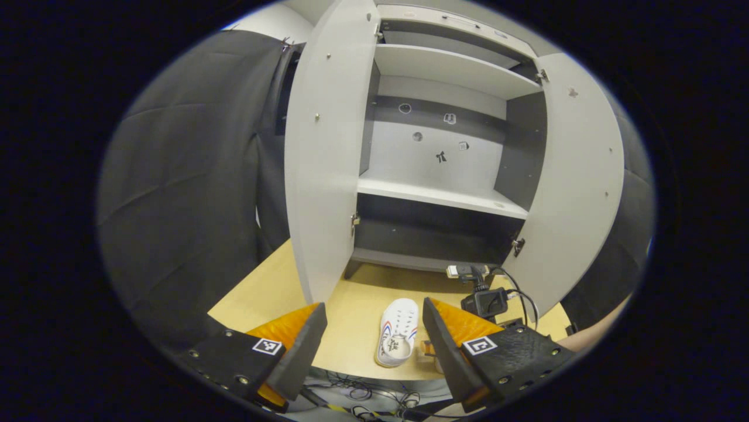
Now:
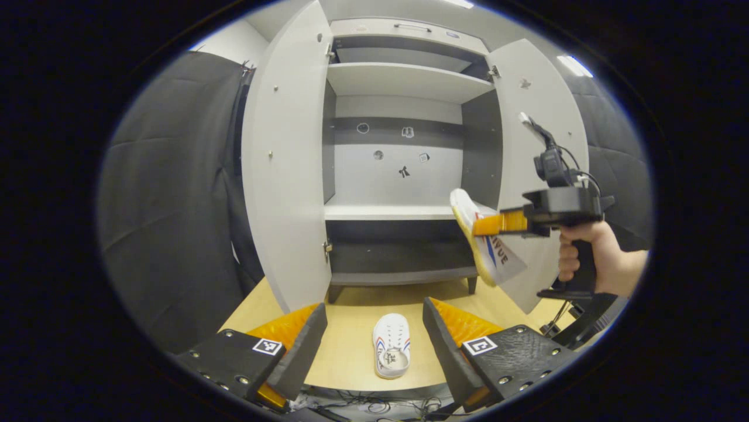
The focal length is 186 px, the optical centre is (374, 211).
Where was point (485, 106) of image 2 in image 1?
[530, 107]
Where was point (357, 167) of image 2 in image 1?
[395, 145]
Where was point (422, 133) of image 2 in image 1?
[465, 122]
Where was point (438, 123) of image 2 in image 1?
[482, 115]
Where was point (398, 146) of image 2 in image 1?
[438, 131]
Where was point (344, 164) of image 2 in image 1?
[382, 141]
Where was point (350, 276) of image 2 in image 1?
[371, 254]
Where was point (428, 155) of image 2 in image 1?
[467, 144]
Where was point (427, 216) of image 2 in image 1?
[460, 204]
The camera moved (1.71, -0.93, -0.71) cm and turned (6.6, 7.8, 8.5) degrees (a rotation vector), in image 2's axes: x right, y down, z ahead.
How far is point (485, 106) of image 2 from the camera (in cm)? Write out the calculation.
Same point in image 1: (530, 107)
Lens distortion: too large to triangulate
Estimated depth ≈ 45.2 cm
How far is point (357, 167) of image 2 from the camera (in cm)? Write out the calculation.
Same point in image 1: (395, 145)
Lens distortion: too large to triangulate
Estimated depth ≈ 65.8 cm
